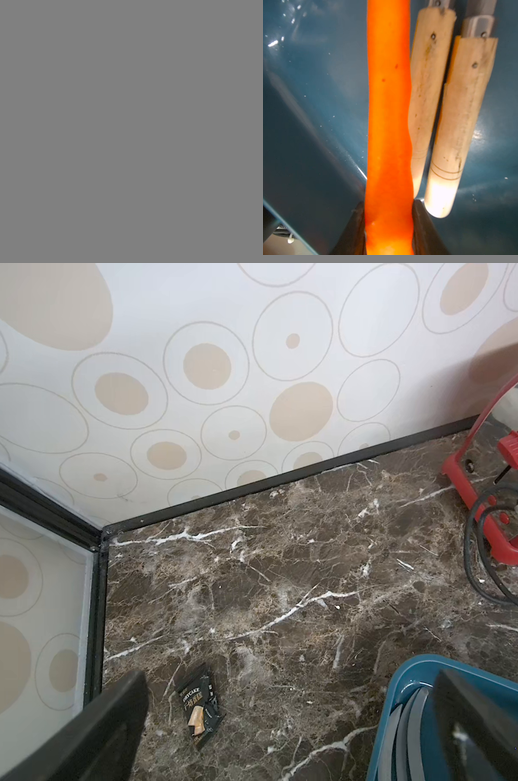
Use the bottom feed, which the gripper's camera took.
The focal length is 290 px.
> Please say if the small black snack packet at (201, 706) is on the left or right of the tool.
Easy: left.
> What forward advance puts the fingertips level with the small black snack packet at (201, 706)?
The small black snack packet at (201, 706) is 0.168 m ahead.
